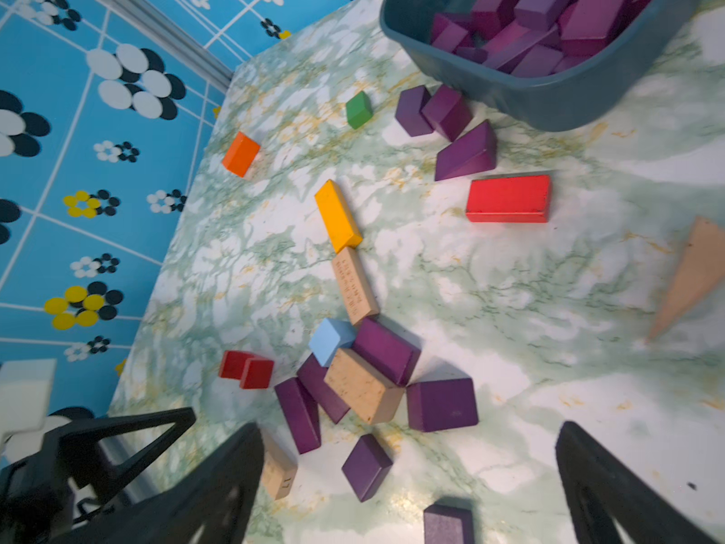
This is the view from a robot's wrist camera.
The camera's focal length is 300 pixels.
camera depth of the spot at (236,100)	633 mm
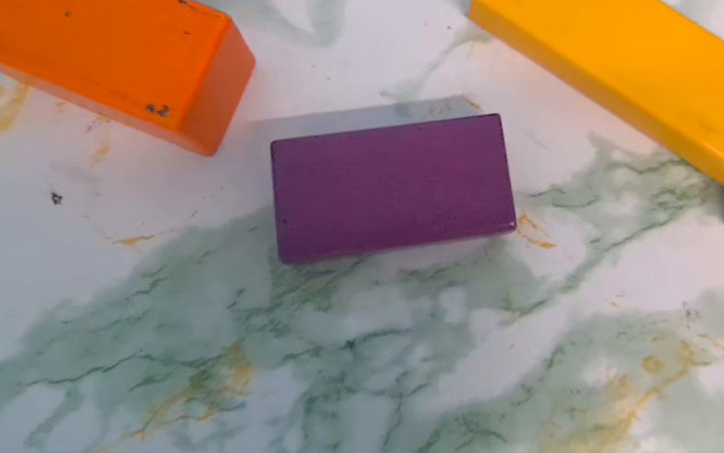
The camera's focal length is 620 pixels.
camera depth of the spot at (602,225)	168 mm
